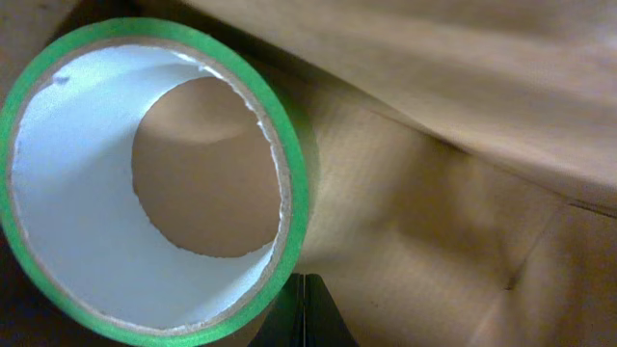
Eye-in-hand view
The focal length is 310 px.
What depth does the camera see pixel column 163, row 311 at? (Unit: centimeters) 9.6 cm.
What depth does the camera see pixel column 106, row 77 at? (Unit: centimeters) 9.5 cm.
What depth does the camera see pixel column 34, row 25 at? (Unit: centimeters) 13.3 cm.
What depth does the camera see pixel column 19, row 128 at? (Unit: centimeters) 8.4 cm.
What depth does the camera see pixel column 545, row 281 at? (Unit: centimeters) 12.8 cm.
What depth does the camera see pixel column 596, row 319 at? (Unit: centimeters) 12.8 cm.
